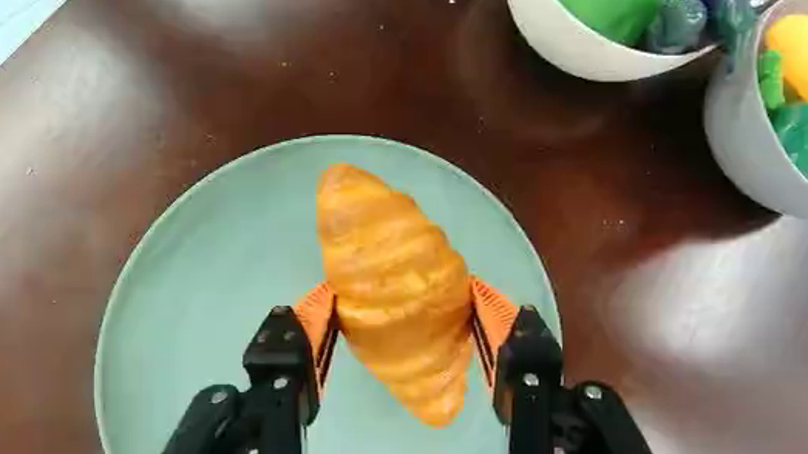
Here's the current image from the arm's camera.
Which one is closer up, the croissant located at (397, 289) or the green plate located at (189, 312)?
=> croissant
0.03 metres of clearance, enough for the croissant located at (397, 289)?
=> no
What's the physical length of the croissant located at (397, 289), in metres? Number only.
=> 0.136
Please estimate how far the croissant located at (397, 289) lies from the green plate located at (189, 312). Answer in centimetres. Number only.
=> 13.1
